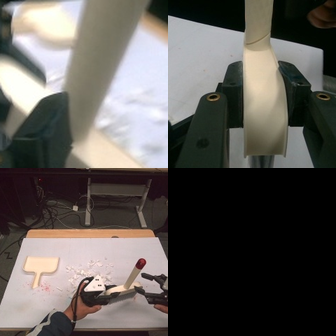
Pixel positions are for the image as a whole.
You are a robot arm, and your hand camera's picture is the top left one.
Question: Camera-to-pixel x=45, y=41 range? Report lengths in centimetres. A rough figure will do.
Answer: 48

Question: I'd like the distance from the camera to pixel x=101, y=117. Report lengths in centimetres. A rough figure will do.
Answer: 34

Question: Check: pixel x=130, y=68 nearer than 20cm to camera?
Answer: Nope

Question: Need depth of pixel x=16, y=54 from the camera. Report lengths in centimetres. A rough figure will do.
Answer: 18

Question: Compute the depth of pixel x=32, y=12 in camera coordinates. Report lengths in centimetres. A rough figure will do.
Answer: 57

